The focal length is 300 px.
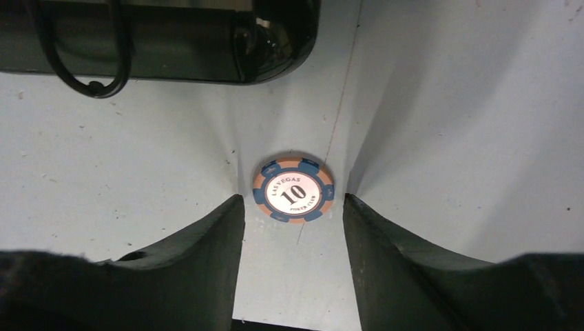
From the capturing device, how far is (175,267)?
0.063m

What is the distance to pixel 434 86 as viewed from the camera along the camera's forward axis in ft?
0.379

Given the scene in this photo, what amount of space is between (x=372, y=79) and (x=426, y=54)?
21 mm

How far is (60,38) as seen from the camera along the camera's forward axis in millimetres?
89

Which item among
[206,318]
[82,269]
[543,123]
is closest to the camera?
[82,269]

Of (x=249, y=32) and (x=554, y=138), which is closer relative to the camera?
(x=249, y=32)

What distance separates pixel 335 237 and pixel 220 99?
9.7 centimetres

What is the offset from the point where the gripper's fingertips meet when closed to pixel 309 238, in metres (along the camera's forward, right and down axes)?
(0.019, 0.009, 0.023)

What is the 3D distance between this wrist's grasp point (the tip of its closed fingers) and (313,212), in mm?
14

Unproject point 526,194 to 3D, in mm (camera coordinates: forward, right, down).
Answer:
(142, 113, 13)

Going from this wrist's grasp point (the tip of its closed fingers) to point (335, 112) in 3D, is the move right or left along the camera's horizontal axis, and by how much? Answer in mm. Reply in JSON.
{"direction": "right", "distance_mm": 18}

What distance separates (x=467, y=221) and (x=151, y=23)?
16.5 centimetres

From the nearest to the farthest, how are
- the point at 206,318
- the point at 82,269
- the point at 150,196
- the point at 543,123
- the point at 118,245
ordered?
the point at 82,269 → the point at 206,318 → the point at 543,123 → the point at 150,196 → the point at 118,245

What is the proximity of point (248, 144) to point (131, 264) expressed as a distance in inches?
3.18

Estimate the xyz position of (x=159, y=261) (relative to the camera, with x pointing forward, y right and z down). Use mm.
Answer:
(67, -31, 22)

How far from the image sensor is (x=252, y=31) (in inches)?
3.35

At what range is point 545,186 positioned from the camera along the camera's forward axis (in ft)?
0.457

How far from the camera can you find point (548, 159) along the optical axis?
13.1 centimetres

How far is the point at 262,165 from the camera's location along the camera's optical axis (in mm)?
142

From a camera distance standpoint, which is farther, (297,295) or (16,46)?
(297,295)

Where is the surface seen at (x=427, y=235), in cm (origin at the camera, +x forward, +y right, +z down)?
(16.2, 7.3, 3.8)

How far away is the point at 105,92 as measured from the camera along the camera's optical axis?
94 millimetres

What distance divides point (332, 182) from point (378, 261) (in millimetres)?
60

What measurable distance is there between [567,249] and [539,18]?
133 mm

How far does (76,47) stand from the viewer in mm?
91

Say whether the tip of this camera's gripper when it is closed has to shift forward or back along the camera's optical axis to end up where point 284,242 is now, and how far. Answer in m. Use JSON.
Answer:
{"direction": "forward", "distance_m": 0.022}

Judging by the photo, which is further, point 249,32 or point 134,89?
point 134,89
